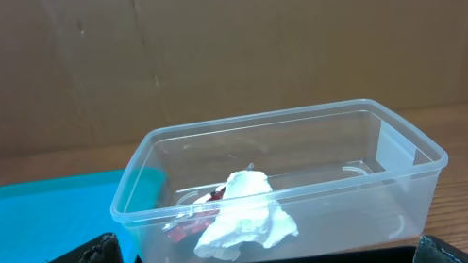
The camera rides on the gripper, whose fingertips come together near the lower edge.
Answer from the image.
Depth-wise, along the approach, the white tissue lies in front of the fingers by 6 inches.
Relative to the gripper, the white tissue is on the left.
